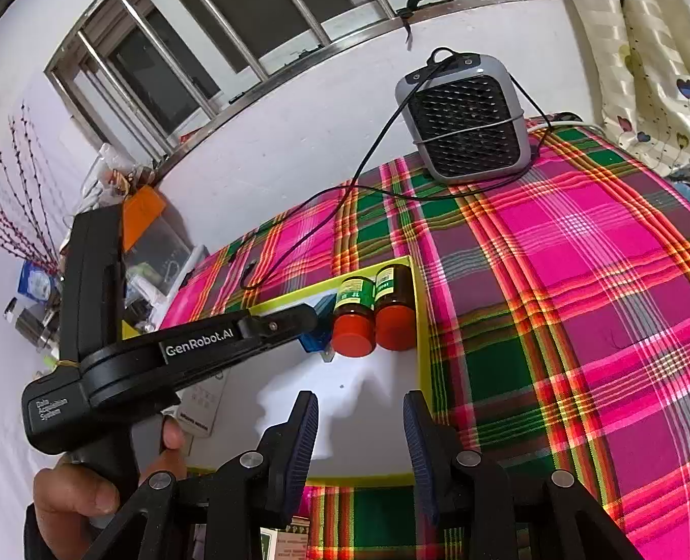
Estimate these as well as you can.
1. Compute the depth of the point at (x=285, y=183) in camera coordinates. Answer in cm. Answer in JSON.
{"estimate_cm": 67.4}
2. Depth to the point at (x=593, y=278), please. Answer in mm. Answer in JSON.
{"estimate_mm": 163}
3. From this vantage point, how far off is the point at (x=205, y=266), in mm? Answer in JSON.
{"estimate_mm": 583}
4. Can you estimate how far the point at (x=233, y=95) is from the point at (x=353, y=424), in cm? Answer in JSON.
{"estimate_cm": 72.2}
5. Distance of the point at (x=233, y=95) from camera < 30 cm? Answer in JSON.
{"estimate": false}
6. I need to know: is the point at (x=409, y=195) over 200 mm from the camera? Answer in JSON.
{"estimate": true}
